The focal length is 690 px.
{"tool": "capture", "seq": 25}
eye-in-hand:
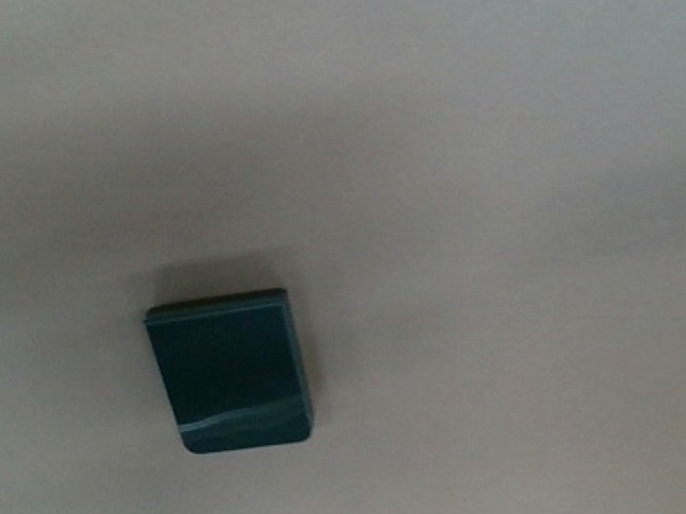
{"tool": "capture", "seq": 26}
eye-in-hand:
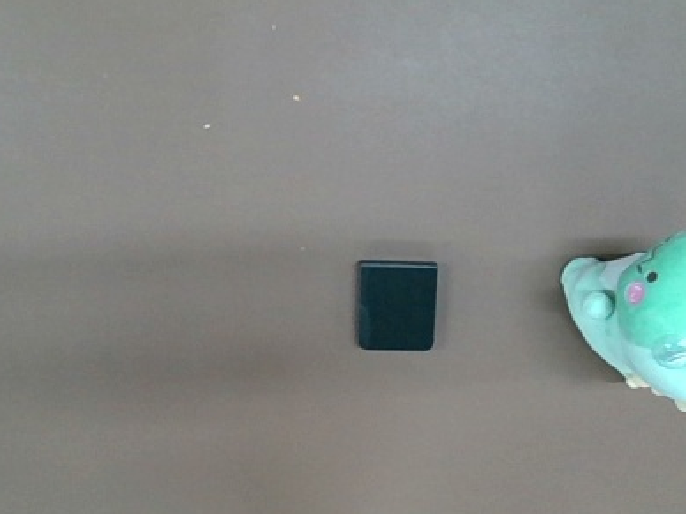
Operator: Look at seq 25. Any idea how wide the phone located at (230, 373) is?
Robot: 2.8 inches
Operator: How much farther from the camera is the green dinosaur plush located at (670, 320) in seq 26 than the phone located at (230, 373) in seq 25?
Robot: 5.0 inches
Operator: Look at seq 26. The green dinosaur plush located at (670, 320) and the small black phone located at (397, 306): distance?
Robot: 9.6 inches
